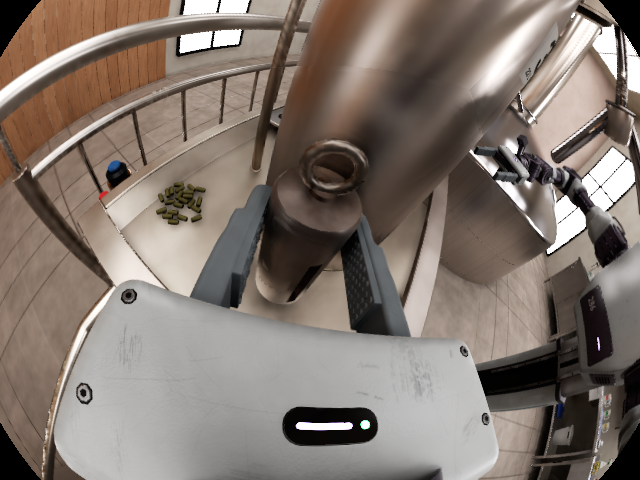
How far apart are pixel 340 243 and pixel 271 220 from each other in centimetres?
3.6

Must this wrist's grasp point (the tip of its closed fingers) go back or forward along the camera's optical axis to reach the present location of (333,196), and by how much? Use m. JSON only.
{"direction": "back", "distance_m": 0.042}

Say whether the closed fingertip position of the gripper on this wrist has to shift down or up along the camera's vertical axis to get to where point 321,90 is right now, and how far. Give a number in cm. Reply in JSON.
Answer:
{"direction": "up", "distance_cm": 6.4}

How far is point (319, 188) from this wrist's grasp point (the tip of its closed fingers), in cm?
4.4

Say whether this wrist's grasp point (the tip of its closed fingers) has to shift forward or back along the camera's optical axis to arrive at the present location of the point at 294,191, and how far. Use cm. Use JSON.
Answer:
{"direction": "back", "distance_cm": 4.3}

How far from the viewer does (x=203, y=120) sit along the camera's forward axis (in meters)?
1.65

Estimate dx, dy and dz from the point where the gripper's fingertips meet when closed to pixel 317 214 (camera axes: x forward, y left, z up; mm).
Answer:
(-46, -6, -11)

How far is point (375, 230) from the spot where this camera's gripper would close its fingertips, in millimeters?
69

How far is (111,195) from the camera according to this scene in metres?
0.17

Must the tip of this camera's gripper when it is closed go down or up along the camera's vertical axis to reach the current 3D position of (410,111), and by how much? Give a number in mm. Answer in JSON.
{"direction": "up", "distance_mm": 43}

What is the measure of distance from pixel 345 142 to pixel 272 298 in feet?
0.45

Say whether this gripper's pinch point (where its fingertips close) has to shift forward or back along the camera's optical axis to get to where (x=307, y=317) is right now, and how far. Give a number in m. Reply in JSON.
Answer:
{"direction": "forward", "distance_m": 0.066}

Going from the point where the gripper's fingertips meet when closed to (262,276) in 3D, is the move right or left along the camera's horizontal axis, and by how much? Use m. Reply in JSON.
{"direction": "left", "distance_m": 0.035}

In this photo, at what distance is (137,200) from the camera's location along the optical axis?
19.7 cm

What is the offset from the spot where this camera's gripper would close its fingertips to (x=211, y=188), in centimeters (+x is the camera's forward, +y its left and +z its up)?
(10.6, 12.8, 4.2)

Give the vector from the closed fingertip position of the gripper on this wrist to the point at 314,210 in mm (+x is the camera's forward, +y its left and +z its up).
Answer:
(-45, -5, -9)

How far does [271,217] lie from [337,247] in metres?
0.04

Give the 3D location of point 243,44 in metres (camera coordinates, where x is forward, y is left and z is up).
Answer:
(2.622, 1.324, 3.384)

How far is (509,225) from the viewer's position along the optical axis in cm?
112.4

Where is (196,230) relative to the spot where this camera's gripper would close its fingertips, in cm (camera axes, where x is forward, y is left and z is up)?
(7.2, 12.7, -1.2)
